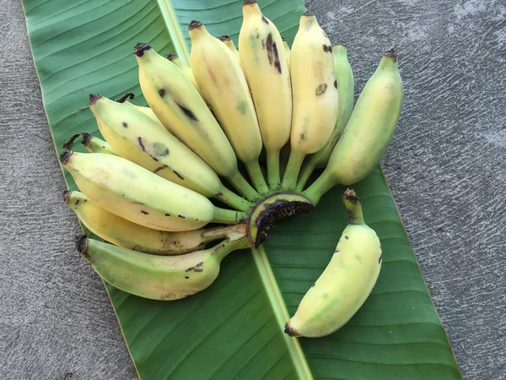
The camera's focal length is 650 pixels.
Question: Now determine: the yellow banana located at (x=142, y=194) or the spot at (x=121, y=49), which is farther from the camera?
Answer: the spot at (x=121, y=49)

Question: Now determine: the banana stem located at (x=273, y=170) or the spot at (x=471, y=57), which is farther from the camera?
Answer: the spot at (x=471, y=57)

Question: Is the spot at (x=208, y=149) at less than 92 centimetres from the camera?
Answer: yes

